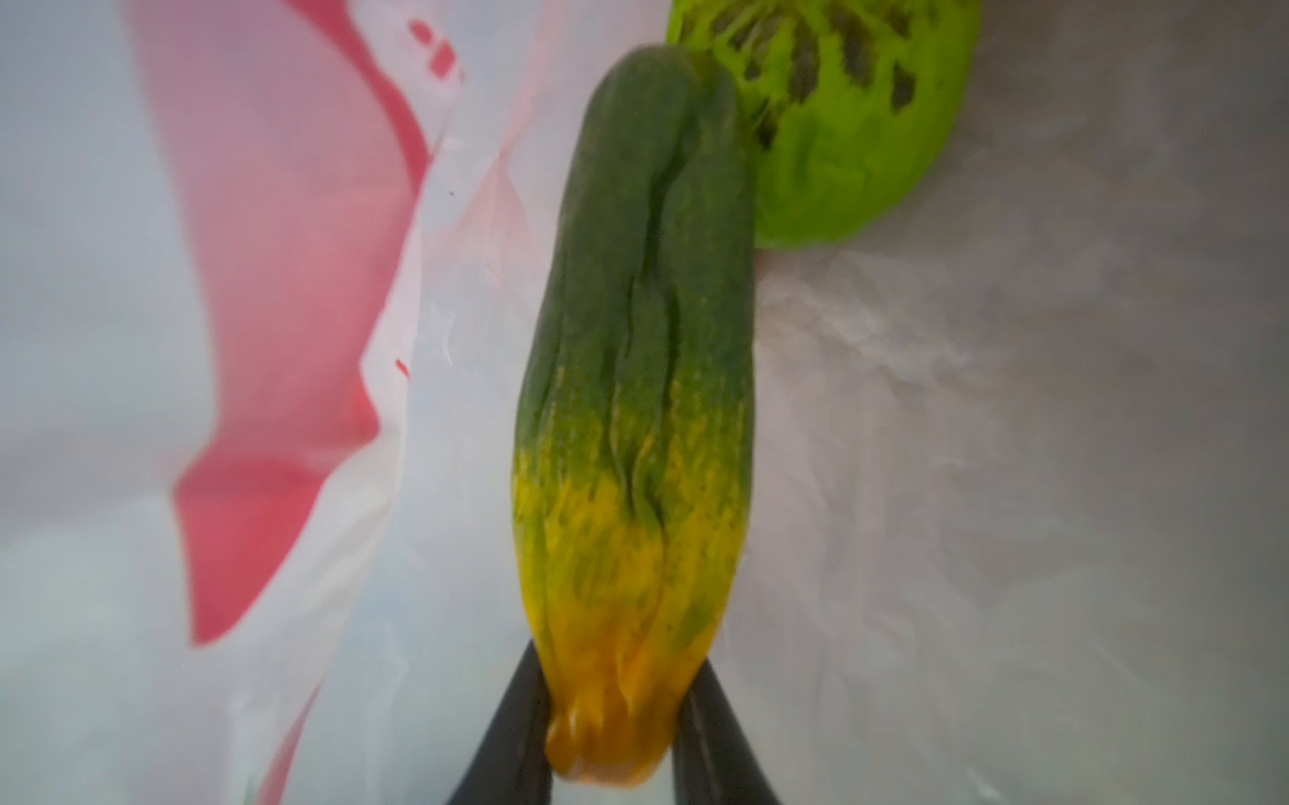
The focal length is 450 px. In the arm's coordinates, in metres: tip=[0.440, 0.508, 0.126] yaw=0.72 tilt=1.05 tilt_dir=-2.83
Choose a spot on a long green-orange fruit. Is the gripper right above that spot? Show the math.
Long green-orange fruit: at (633, 428)
Where the gripper would land: (863, 544)
Offset right in the picture ≈ 0.019 m (as if seen from straight overhead; perspective puts the point's pixel left of the landing spot)
Offset up in the picture ≈ 0.049 m
Picture right, in the arm's axes = (cos(yaw), sin(yaw)) = (cos(0.72), sin(0.72)) = (0.752, 0.659)
Picture up, in the arm's axes = (-sin(yaw), cos(yaw)) = (-0.659, 0.752)
Move = offset right × picture right + offset up × picture up = 0.019 × (0.752, 0.659) + 0.049 × (-0.659, 0.752) = (-0.018, 0.049) m
Target = tip + move = (0.440, 0.508) + (-0.018, 0.049) = (0.422, 0.557) m
Length of the move = √((-0.018)² + 0.049²) = 0.052 m
Lined up (within 0.02 m)? 0.052 ≥ 0.02, so no
